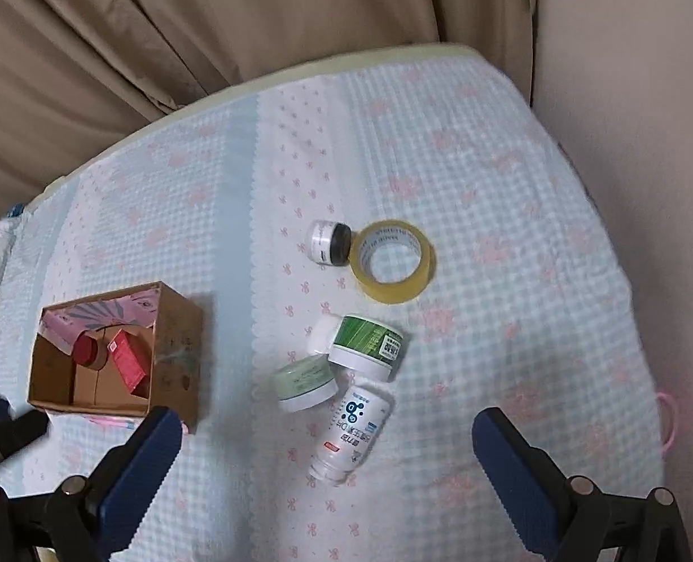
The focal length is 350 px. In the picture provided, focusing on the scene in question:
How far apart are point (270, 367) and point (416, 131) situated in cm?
43.8

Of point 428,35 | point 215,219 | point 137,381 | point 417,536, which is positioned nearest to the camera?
point 417,536

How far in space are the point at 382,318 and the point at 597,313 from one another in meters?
0.28

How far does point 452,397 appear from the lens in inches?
14.07

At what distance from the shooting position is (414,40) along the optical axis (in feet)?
2.29

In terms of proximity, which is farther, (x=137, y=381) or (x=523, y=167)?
(x=523, y=167)

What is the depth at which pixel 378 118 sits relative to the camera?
22.45 inches

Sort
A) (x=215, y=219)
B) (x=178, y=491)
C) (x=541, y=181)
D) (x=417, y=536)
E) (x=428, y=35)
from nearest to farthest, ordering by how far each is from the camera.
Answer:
(x=417, y=536), (x=178, y=491), (x=541, y=181), (x=215, y=219), (x=428, y=35)

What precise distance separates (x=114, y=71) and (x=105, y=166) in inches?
10.60

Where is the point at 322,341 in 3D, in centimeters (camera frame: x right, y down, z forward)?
(-2.9, 7.4, 41.5)

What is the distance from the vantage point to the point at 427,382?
1.222ft

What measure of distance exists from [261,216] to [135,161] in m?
0.46

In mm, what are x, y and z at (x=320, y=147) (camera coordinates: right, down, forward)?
(-41, -230, 565)

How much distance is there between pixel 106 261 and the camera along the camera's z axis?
57.9 centimetres

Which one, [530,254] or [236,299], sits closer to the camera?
[530,254]

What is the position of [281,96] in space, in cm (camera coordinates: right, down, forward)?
(-13.1, -39.7, 65.6)

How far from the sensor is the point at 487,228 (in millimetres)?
437

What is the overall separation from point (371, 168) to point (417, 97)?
0.20 meters

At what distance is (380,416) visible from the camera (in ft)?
1.12

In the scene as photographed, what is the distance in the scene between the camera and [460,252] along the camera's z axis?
0.43m

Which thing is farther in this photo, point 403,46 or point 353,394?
point 403,46

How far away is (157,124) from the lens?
75.5 cm

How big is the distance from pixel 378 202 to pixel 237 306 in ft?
0.82
